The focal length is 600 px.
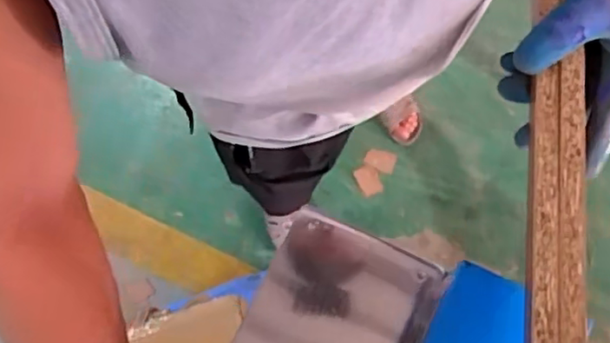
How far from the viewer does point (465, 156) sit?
1.50 metres

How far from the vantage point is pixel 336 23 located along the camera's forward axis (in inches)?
13.47

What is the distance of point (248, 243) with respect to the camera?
4.866ft

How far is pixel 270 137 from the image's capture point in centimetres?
66.0

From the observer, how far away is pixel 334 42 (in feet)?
1.19

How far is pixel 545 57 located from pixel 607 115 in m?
0.06

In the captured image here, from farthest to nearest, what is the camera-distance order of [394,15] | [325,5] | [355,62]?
1. [355,62]
2. [394,15]
3. [325,5]

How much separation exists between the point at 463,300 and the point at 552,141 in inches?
5.14

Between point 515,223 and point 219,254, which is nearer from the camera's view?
point 515,223

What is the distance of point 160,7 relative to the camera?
26.6cm

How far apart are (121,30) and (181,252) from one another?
129.8cm

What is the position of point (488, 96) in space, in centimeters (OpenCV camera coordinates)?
(48.3, -19.7, 153.7)

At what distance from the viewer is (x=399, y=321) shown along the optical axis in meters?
1.52

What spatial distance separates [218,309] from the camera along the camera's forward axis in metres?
0.97

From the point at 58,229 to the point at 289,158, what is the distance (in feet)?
1.15

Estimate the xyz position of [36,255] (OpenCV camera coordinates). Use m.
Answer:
(-0.161, 0.051, 0.391)

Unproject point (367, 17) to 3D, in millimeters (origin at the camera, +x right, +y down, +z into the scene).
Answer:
(37, -91, 353)

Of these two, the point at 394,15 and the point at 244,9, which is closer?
the point at 244,9

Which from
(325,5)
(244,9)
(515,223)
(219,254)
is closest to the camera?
(244,9)

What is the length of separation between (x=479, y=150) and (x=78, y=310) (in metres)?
1.24

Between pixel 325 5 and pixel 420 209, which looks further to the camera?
pixel 420 209

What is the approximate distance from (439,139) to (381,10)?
1.21 meters

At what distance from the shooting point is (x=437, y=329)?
0.43 metres
